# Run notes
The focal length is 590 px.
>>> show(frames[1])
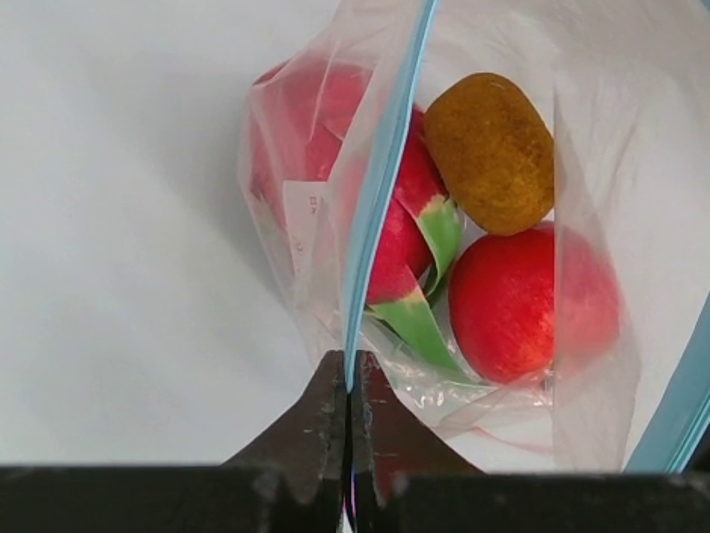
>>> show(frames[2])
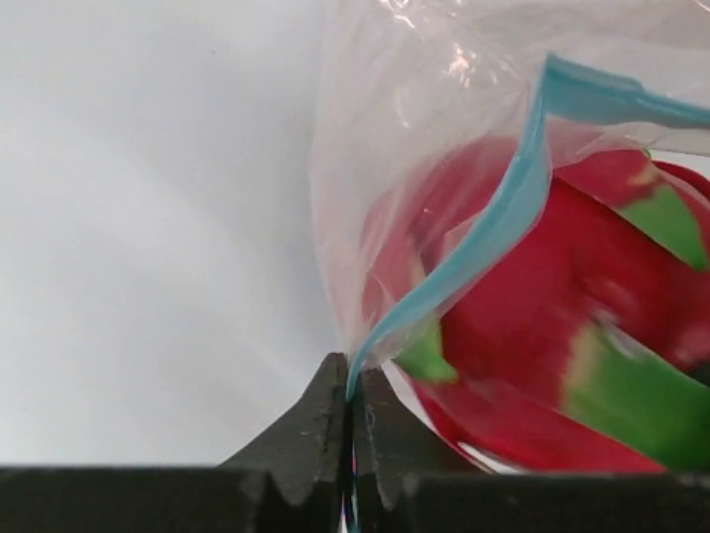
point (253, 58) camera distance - 30.6 cm
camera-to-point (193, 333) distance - 30.7 cm
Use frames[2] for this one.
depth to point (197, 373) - 30.7 cm
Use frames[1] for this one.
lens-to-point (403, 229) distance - 23.3 cm
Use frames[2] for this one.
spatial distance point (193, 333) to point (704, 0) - 30.9 cm
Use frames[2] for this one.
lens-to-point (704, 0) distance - 29.5 cm
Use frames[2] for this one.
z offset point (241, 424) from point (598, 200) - 12.4 cm
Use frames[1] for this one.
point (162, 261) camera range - 31.0 cm
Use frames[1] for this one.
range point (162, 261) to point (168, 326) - 3.4 cm
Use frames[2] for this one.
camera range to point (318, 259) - 30.1 cm
